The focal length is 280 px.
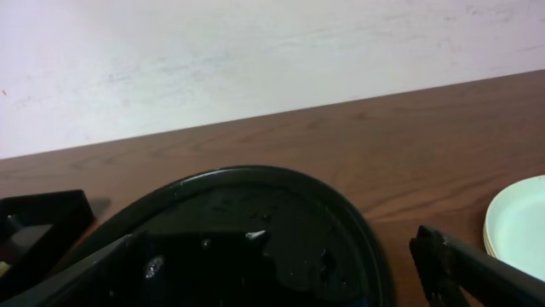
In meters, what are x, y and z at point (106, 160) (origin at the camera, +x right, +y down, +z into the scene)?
(-0.346, 0.018, 0.583)

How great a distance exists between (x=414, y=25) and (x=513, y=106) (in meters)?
0.213

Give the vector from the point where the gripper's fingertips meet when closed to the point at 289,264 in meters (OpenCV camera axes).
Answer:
(0.019, 0.078, 0.182)

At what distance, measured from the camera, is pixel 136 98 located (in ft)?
2.022

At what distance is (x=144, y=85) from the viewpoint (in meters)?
0.599

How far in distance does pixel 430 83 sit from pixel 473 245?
0.398m

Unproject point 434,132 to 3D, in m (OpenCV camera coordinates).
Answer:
(0.256, -0.031, 0.426)

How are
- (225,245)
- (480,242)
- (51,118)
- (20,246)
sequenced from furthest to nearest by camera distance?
1. (51,118)
2. (20,246)
3. (225,245)
4. (480,242)

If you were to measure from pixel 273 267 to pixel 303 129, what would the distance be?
0.298 metres

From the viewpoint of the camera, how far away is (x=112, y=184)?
1.613 feet

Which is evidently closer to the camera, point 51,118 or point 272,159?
point 272,159

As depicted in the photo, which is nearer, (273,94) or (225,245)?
(225,245)

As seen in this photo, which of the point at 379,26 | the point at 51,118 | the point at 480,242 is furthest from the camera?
the point at 51,118

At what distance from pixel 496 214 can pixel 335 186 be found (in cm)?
16.8

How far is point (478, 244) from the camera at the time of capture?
10.10 inches

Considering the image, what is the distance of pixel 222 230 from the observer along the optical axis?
0.333 m

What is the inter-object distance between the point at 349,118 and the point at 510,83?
1.004 ft

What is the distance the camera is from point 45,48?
57.2 cm

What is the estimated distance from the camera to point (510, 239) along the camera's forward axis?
243 mm

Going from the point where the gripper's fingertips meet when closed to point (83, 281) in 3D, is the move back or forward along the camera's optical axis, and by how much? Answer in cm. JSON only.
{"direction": "back", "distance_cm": 2.7}

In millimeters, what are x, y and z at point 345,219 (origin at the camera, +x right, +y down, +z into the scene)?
(81, 72, 295)

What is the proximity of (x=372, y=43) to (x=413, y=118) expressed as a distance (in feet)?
0.547

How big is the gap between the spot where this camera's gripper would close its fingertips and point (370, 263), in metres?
0.186

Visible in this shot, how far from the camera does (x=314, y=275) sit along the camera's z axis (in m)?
0.261

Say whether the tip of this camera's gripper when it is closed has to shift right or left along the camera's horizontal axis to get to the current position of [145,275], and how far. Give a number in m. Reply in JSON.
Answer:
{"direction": "left", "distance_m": 0.136}

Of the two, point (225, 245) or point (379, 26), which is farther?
point (379, 26)

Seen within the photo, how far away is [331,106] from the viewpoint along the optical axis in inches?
22.92
